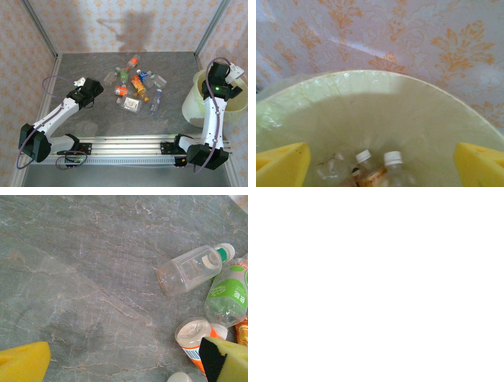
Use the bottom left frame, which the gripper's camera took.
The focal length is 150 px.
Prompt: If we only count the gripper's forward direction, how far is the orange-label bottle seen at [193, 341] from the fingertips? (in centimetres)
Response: ~9.9 centimetres.

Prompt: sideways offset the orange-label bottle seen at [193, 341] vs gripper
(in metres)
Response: 0.101 metres right.

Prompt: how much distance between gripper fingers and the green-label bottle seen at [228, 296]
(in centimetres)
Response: ~25.2 centimetres.

